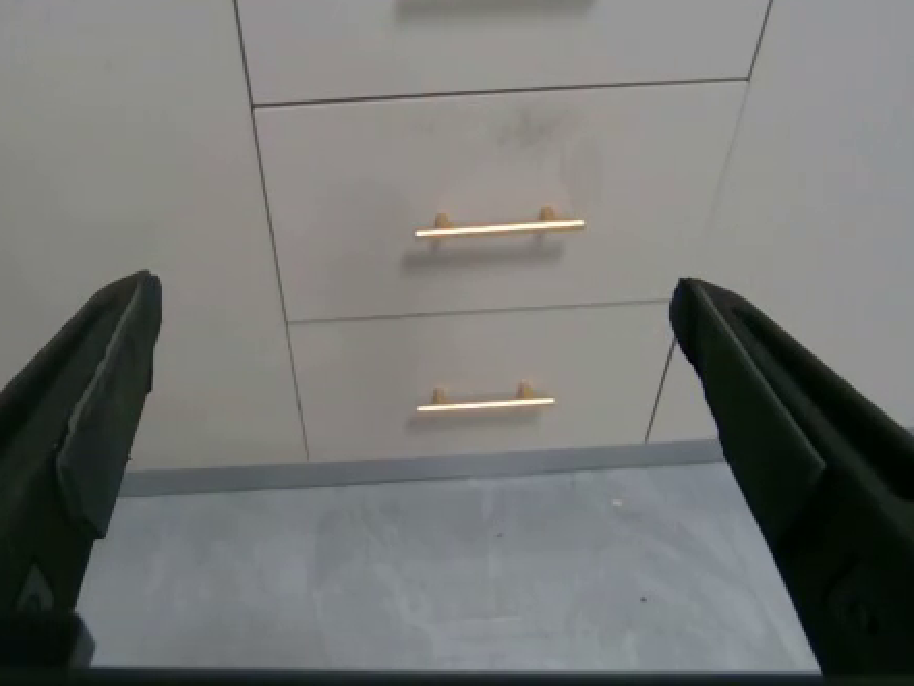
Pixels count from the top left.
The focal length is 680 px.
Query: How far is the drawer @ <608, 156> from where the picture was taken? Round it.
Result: 62 centimeters
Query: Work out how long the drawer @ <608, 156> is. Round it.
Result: 42 centimeters
